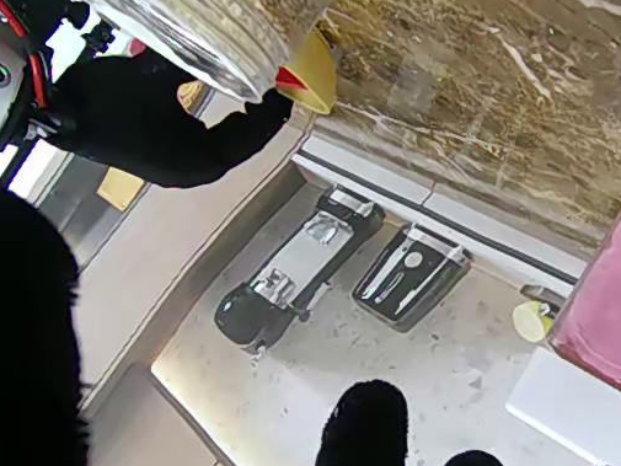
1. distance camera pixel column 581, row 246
approx. 52.0 cm
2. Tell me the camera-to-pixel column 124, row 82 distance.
approx. 43.2 cm
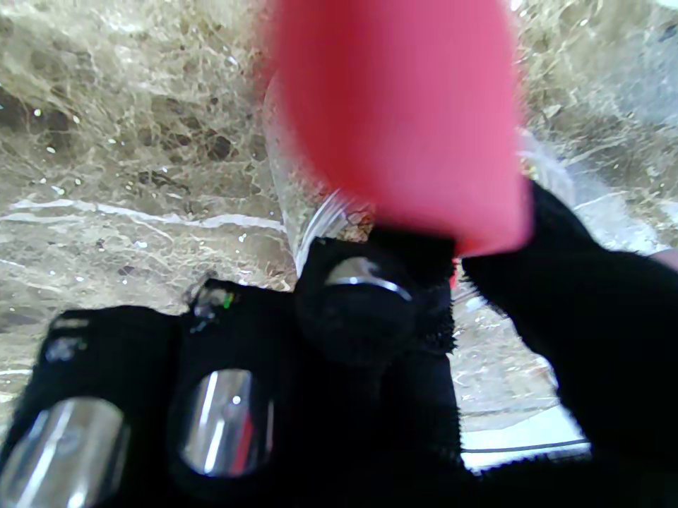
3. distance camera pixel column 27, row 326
approx. 22.8 cm
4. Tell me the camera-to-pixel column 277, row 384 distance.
approx. 6.0 cm
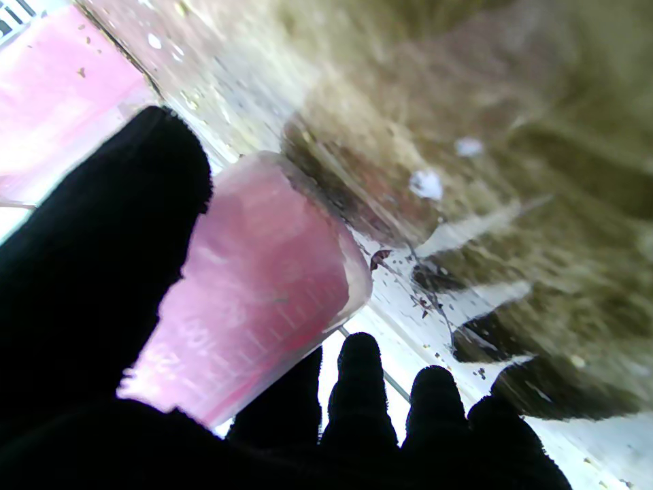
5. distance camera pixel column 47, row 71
approx. 20.1 cm
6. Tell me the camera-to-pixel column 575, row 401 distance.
approx. 7.8 cm
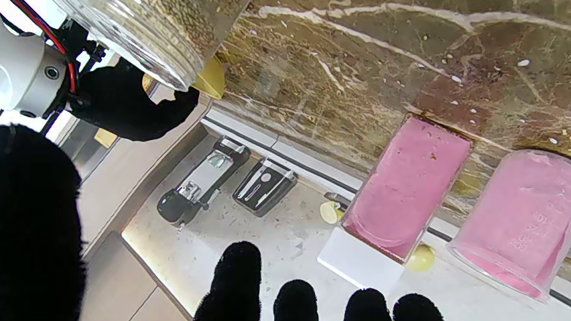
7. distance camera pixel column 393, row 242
approx. 26.4 cm
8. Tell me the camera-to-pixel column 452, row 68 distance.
approx. 21.6 cm
